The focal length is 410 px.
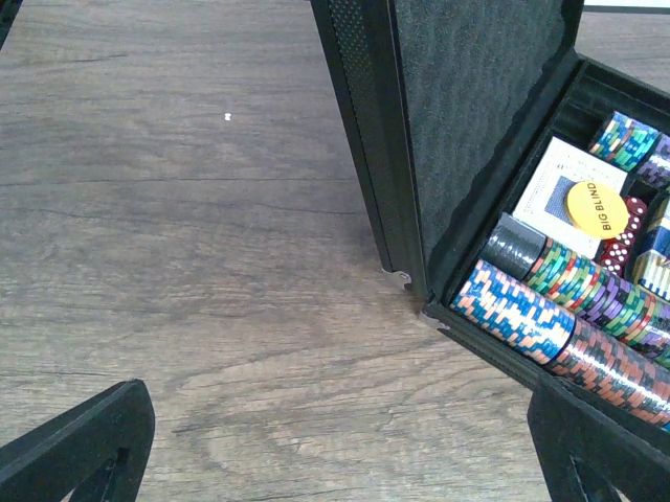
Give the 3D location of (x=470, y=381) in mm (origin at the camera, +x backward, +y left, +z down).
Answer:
(-277, -89, 86)

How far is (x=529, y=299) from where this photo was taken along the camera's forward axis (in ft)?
0.836

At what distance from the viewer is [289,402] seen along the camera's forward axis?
265mm

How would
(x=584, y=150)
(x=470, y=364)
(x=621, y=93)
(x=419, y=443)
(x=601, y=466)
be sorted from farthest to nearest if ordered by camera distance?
(x=621, y=93), (x=584, y=150), (x=470, y=364), (x=419, y=443), (x=601, y=466)

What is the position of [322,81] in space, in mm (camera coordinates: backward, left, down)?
(-385, 15, -163)

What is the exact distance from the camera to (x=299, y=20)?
0.417 meters

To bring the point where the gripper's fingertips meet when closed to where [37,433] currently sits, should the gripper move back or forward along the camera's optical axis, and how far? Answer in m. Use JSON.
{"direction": "back", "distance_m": 0.028}

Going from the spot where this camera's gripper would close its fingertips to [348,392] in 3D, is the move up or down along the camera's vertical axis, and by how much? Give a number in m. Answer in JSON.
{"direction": "down", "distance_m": 0.056}

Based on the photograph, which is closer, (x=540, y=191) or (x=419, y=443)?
(x=419, y=443)

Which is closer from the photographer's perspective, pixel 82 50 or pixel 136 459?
pixel 136 459

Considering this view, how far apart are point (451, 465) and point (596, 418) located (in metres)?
0.213

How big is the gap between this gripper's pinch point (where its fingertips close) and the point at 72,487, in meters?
0.053

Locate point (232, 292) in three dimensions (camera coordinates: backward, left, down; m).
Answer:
(-0.294, 0.076, 0.027)

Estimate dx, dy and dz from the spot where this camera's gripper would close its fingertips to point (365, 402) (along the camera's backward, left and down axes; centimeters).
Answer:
(-17.3, -1.7, 6.2)

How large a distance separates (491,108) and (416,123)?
0.396ft

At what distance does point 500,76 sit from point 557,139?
0.094 meters

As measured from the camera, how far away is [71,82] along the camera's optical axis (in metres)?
0.367

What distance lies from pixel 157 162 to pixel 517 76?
291 millimetres

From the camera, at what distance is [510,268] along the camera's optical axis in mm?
274

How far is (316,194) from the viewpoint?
332 millimetres

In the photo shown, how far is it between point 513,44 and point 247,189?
0.218 m

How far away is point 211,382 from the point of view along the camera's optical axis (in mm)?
268

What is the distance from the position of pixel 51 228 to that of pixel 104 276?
6.1 cm

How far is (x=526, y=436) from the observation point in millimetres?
264

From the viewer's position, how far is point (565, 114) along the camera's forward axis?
0.357 meters

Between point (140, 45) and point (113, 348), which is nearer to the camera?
point (113, 348)

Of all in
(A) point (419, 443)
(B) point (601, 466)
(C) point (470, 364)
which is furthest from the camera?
(C) point (470, 364)
